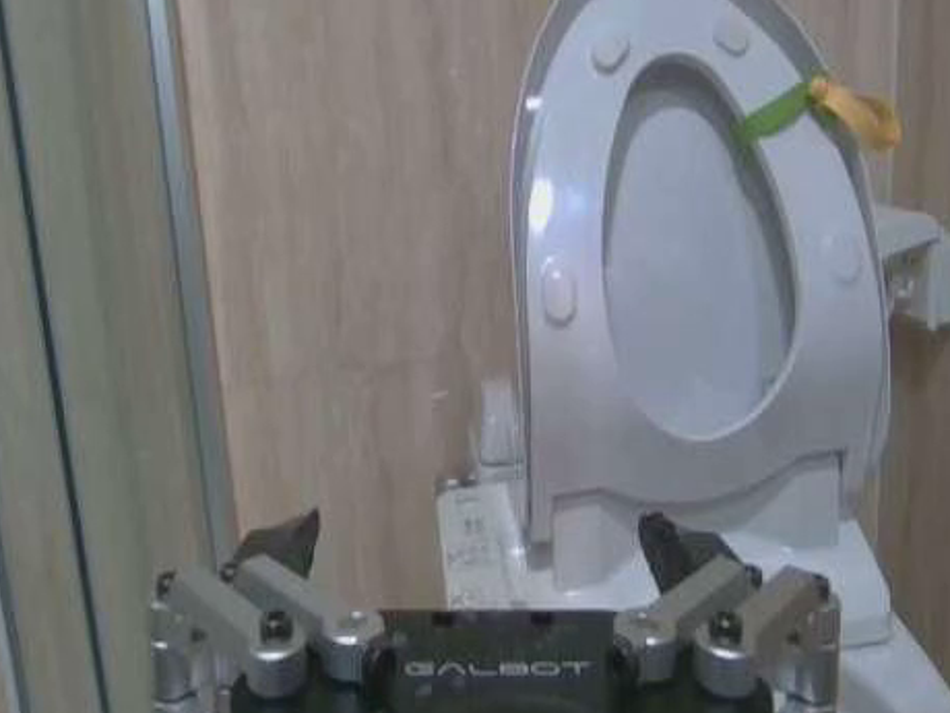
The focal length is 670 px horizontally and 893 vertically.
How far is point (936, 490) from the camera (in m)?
1.034
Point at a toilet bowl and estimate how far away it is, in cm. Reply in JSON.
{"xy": [703, 308], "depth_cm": 75.3}
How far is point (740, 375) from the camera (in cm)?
76.2
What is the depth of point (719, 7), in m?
0.719
